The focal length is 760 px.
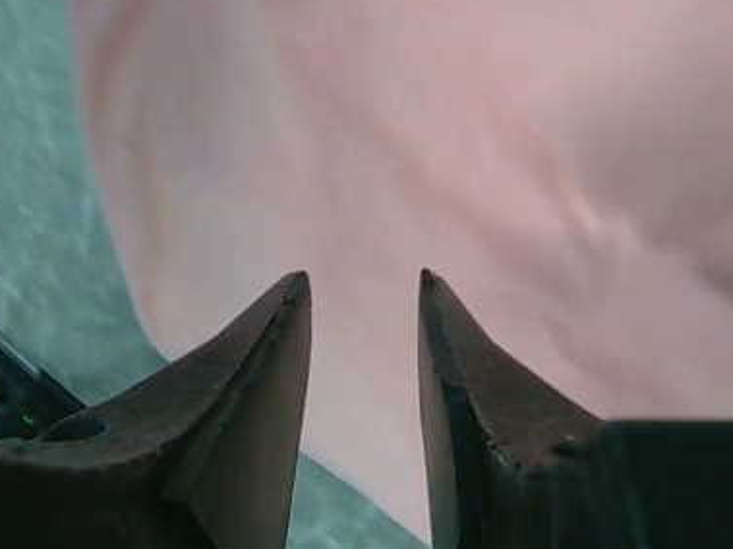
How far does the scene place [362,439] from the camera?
9.92 inches

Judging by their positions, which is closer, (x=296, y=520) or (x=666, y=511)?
(x=666, y=511)

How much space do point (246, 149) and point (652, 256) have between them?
0.437 feet

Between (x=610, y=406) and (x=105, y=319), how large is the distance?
0.293 meters

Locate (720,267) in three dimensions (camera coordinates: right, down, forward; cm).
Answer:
(8.0, -0.2, 17.0)

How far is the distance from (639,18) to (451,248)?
0.258 feet

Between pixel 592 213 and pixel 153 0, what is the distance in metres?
0.159

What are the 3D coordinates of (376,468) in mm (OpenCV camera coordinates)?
(3, 62, 252)

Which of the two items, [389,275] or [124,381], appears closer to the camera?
[389,275]

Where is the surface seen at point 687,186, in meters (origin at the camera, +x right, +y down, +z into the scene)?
(0.070, -0.019, 0.163)

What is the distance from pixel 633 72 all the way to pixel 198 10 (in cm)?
14.4

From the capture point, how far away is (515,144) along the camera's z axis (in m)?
0.178

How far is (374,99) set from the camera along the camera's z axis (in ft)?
0.662

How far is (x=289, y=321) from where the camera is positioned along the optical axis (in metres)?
0.121

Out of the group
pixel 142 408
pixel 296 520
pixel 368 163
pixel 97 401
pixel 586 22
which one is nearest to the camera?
pixel 142 408

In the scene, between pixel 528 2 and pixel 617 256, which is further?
pixel 617 256

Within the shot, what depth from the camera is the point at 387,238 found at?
0.218 meters

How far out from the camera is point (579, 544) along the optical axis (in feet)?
0.122

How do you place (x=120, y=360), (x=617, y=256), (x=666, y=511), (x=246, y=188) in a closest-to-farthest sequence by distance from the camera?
(x=666, y=511)
(x=617, y=256)
(x=246, y=188)
(x=120, y=360)

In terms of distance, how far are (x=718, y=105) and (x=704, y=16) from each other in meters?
0.019

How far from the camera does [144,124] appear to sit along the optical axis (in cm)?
26.8

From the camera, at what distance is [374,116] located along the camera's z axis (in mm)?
205

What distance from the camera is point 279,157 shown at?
23.9cm
